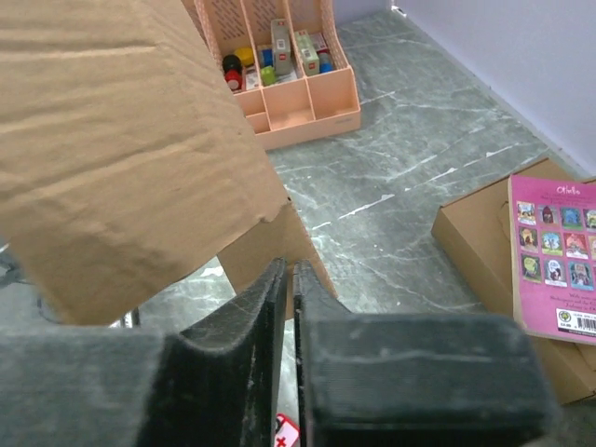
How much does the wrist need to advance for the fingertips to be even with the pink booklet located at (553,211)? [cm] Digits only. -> 19.8
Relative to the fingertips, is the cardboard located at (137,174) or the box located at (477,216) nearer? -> cardboard
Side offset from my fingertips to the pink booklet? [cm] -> 29.4 to the right
